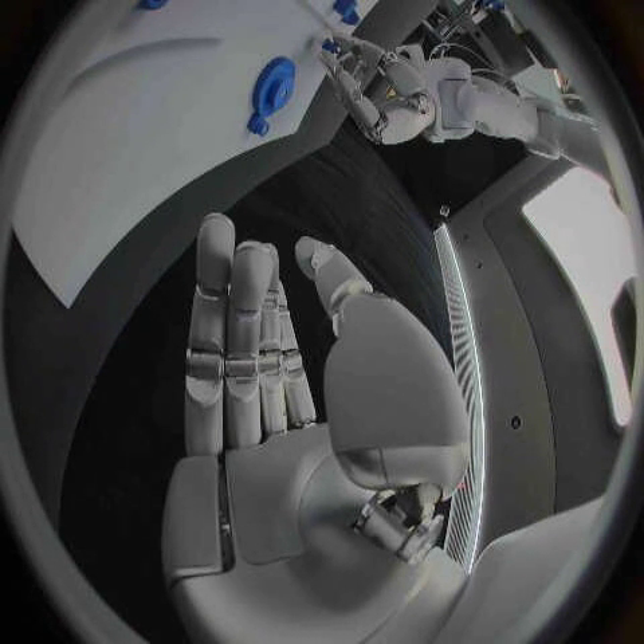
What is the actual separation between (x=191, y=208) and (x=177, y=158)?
8.2 cm

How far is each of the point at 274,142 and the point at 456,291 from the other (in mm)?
2335

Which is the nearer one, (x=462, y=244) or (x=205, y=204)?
(x=205, y=204)

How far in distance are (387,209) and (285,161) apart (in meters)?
1.479

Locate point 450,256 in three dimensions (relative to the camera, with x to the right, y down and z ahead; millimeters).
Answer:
(1853, -713, 2059)

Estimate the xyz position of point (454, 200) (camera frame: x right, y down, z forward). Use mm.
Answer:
(2077, -1459, 2041)

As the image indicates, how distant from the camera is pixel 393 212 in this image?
160.8 centimetres

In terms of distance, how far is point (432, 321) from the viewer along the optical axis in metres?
1.395

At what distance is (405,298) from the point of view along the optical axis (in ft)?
3.953

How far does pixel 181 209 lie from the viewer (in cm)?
15.7

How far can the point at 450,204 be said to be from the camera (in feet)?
6.921

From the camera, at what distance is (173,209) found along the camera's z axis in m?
0.143

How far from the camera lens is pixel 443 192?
6.671 feet

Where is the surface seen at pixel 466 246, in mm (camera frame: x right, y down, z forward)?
(1969, -790, 1830)

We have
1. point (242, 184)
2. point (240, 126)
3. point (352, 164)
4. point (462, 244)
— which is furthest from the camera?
point (462, 244)

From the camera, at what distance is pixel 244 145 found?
17.4cm

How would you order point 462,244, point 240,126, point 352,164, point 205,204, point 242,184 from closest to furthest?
point 240,126 → point 205,204 → point 242,184 → point 352,164 → point 462,244

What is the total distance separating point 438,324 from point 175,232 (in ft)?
6.026

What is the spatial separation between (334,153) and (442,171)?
1728mm

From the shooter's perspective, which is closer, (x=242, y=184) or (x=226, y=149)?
(x=226, y=149)

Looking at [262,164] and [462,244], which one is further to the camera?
[462,244]

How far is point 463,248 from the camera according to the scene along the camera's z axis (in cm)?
185.9

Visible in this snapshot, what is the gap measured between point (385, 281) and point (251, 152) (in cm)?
105.6
